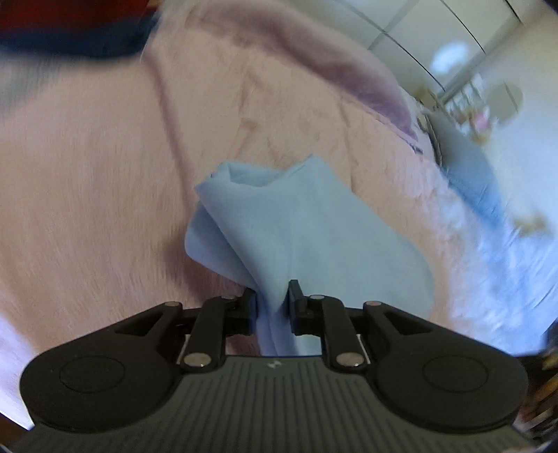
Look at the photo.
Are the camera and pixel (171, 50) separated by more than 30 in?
nope
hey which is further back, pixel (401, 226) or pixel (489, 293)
pixel (489, 293)
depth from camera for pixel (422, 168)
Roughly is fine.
26 in
